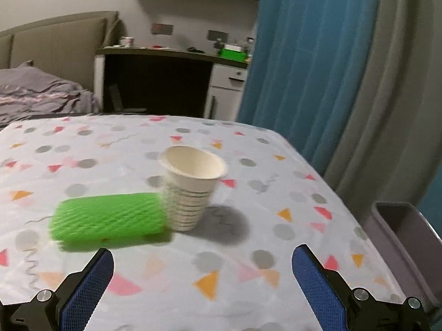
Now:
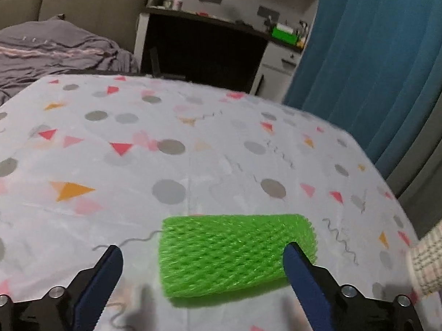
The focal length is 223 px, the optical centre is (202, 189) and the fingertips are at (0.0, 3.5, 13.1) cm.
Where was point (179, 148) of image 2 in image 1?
[92, 163]
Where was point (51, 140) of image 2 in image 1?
[12, 168]
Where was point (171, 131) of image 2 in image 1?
[90, 153]
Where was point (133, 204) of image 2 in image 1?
[52, 199]
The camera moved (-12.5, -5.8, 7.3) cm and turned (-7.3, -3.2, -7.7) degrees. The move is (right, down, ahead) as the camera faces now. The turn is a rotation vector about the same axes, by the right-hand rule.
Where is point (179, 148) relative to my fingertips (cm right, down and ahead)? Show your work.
Same point in image 1: (92, 163)
Lens distortion: too large to triangulate
Depth by eye ≈ 25.8 cm
Right of the camera = (x - centre x) * depth / focal length = (179 - 202) * 25.8 / 223 = -2.7 cm
Down from the camera = (y - centre y) * depth / focal length = (148 - 189) * 25.8 / 223 = -4.7 cm
From the fingertips = (right, down, depth) - fingertips = (-2.7, -4.7, 25.8) - (0.0, 3.5, 13.1) = (-2.7, -8.2, 12.7) cm
Between the fingers? no
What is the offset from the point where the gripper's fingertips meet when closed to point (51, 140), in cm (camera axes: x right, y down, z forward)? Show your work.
Same point in image 1: (12, 168)
Lens distortion: too large to triangulate
Depth by eye ≈ 21.5 cm
Right of the camera ≈ -18.1 cm
Down from the camera ≈ -5.8 cm
From the fingertips = (right, down, depth) - fingertips = (-18.1, -5.8, 21.5) - (0.0, 3.5, 13.1) = (-18.1, -9.3, 8.4) cm
Between the fingers? no
